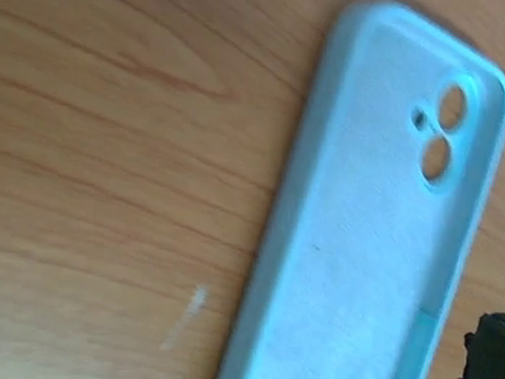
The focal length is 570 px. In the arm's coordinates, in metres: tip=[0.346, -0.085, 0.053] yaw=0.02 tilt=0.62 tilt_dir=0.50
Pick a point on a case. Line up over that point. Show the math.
Case: pixel (368, 237)
Where the gripper would land: (97, 265)
Gap right in the picture ≈ 0.085 m
Gap up in the picture ≈ -0.008 m, after correcting for the viewing angle (in raw pixels, the point is above the landing spot)
Picture right, in the arm's axes = (cos(yaw), sin(yaw)) = (cos(0.02), sin(0.02)) = (1.000, 0.020)
Picture up, in the arm's axes = (-sin(yaw), cos(yaw)) = (-0.020, 1.000)
Move = gap right * picture right + gap up * picture up = 0.085 * (1.000, 0.020) + (-0.008) * (-0.020, 1.000) = (0.085, -0.006) m
Target = tip + move = (0.346, -0.085) + (0.085, -0.006) = (0.431, -0.091) m
Distance to move = sqrt(0.085^2 + (-0.006)^2) = 0.085 m
Lined up to begin with (within 0.02 m)? 0.085 >= 0.02, so no
